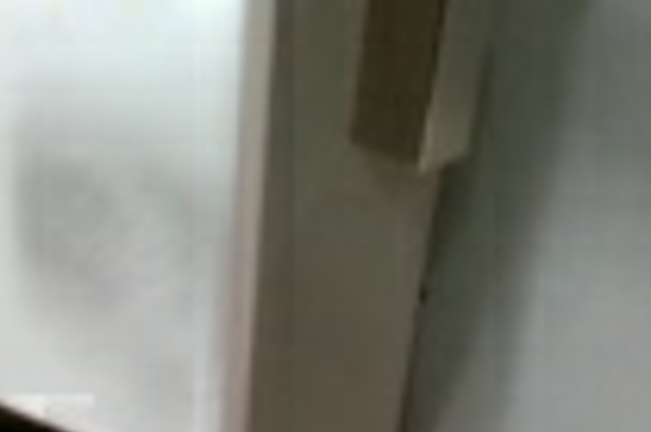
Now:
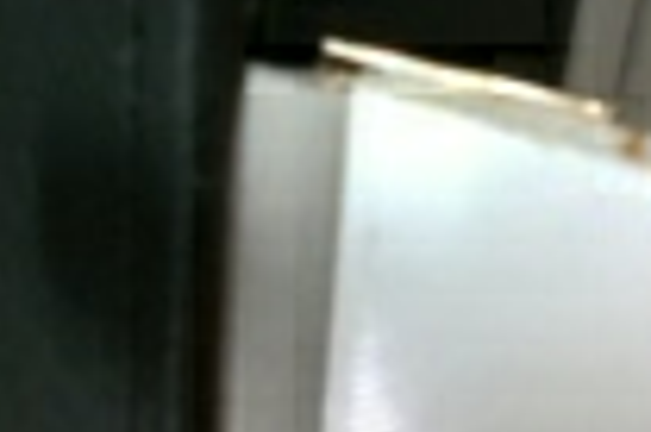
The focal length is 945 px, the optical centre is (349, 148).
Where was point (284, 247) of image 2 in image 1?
out of view
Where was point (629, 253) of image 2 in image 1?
[91, 21]
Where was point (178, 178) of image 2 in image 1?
out of view
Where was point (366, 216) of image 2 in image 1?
out of view
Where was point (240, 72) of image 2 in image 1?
out of view
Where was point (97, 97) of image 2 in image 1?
out of view
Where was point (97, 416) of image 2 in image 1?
out of view
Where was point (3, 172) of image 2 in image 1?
out of view
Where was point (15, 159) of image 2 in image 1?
out of view
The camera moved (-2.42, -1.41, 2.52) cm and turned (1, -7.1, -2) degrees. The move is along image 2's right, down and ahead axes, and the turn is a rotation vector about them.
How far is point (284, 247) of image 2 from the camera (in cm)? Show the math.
Match in image 1: out of view, so can't triangulate
Estimated depth ≈ 6.6 cm
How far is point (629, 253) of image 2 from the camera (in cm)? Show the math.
Match in image 1: (91, 21)
Lens distortion: small
Corrected for the turn = (91, 21) rotated by (-1, 7.1, 2) degrees = (218, 34)
Disparity in x = 218 − 629 = -411 px
Pixels from centre = 218 − 349 = -131 px
Depth = (focal length × move right − pixels from centre × move ahead) / disparity = (945 × (-2.42) − (-131) × 2.52) / (-411) = (-2286.9 − (-330.12)) / (-411) = -1956.78 / (-411) = 4.8 cm
